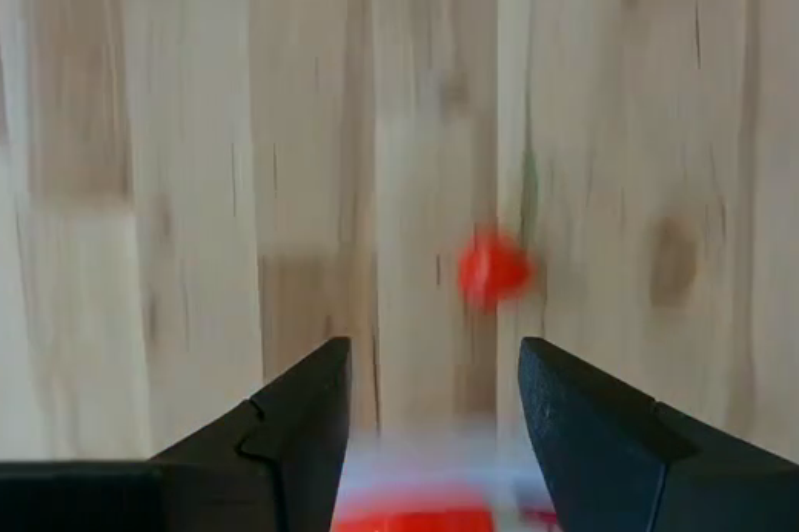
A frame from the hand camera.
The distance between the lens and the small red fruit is 17.6cm.
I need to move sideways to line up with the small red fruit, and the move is 2.3cm to the right.
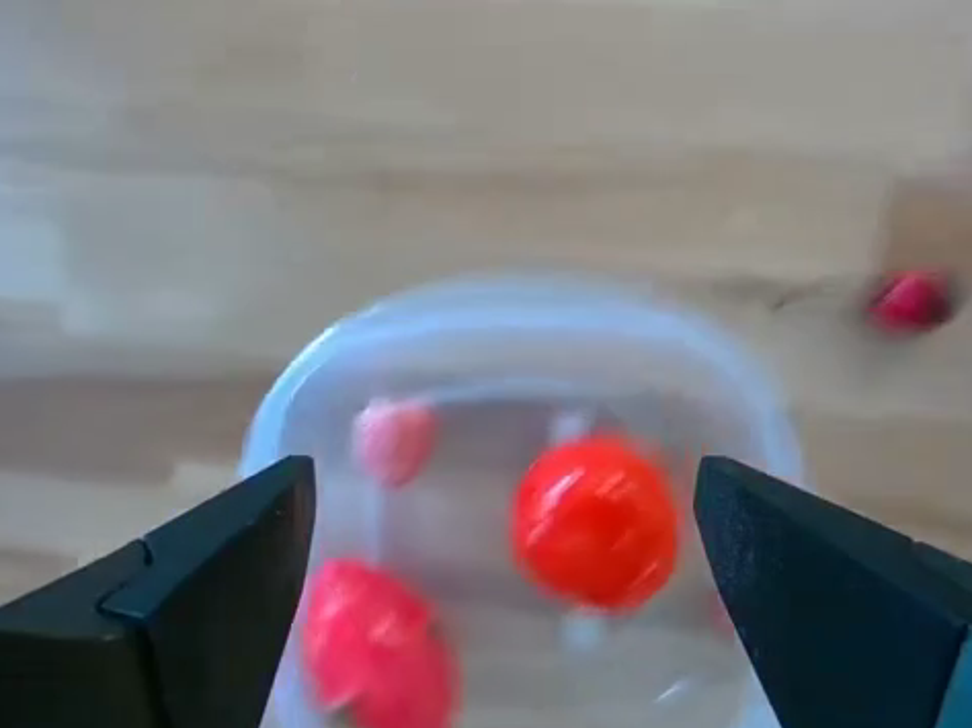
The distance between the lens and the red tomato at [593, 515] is 20.6cm.
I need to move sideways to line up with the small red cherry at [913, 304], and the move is 14.7cm to the right.
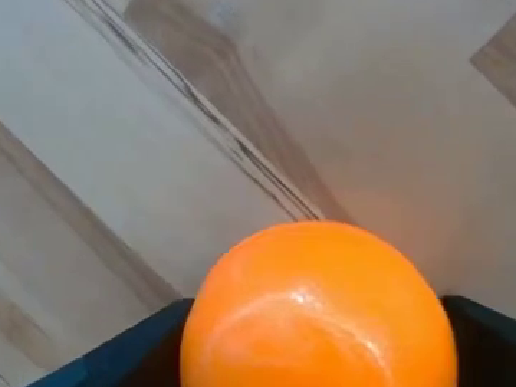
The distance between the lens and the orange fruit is 7.5cm.
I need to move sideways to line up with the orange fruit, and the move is 0.4cm to the left.
